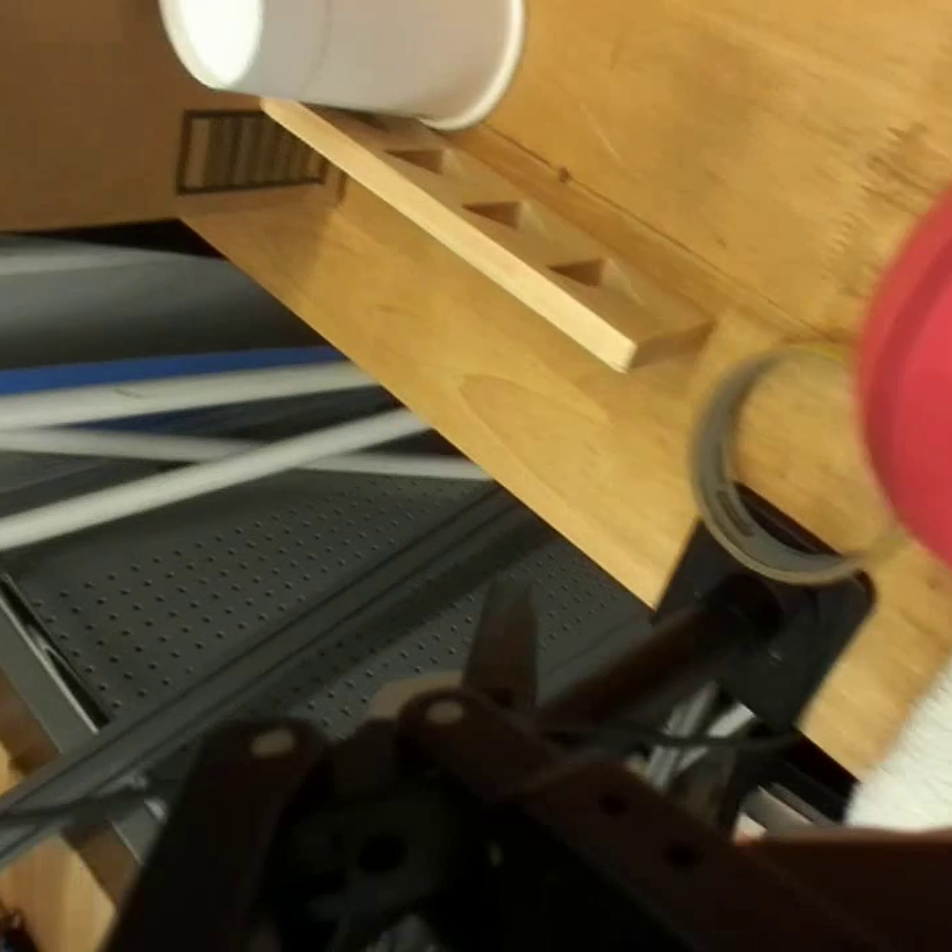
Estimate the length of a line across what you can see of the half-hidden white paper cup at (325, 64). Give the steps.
Actual size ≈ 12.4 cm
Endpoints: (184, 64), (517, 64)
Apparent size = 517 − 184 = 333 px
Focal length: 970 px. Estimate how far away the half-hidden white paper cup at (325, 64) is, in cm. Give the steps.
Distance = focal length × actual size ÷ apparent size = 970 × 12.4 ÷ 333 = 36.1 cm
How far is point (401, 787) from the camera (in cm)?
11.1
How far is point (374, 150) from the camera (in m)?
0.39
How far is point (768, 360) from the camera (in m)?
0.35
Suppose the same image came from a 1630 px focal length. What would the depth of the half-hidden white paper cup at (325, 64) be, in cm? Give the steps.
Distance = focal length × actual size ÷ apparent size = 1630 × 12.4 ÷ 333 = 60.7 cm
